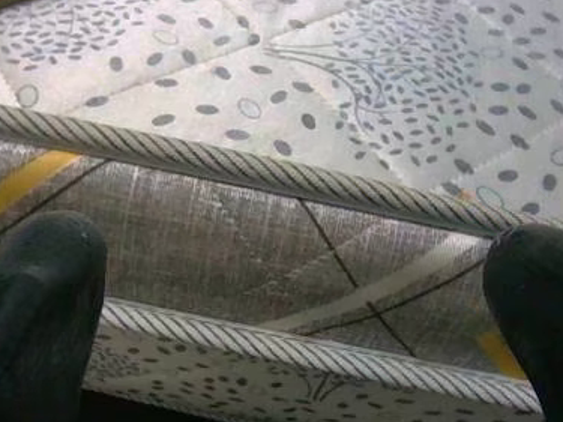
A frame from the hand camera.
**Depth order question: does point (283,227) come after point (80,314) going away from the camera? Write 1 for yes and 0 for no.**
1

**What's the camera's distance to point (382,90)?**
26.1 cm

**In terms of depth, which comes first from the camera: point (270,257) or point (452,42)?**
point (270,257)

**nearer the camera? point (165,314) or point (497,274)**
point (497,274)

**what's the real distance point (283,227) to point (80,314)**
14.5 cm

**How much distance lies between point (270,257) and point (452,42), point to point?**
13.9 cm

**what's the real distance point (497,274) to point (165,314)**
17.7 cm

